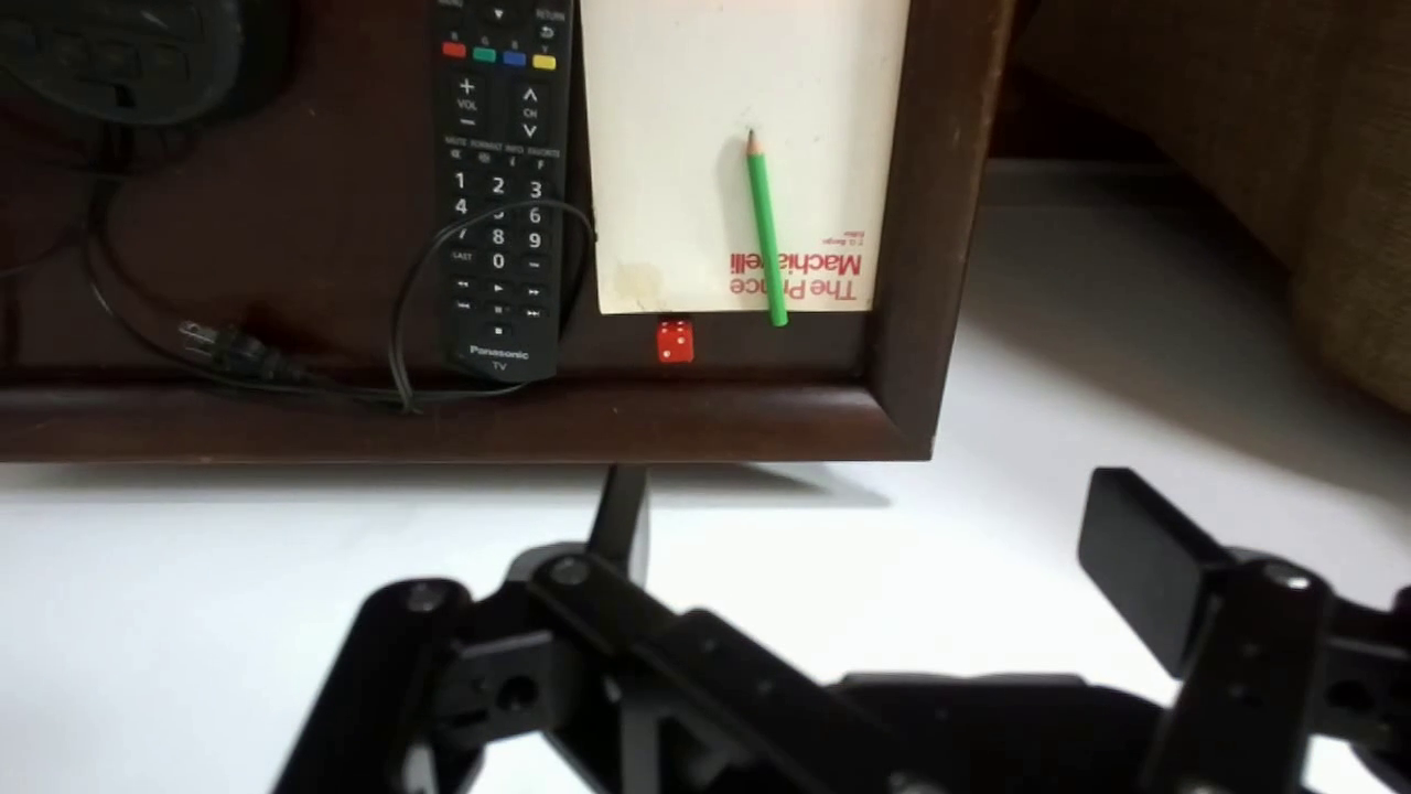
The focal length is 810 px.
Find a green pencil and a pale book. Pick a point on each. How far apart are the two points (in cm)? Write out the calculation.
Green pencil: at (767, 225), depth ≈ 34.5 cm
Pale book: at (738, 133), depth ≈ 33.3 cm
Offset across the image ≈ 3.8 cm
Depth offset = 34.5 - 33.3 = 1.2 cm
Distance = √(offset across the image² + depth offset²) = √(3.8² + 1.2²) = 4.0 cm
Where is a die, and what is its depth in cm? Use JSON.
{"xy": [676, 341], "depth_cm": 37.3}
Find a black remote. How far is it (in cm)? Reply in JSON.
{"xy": [503, 220], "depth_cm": 32.5}
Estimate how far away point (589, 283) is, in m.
0.365
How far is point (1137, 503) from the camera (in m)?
0.141
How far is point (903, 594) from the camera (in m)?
0.382
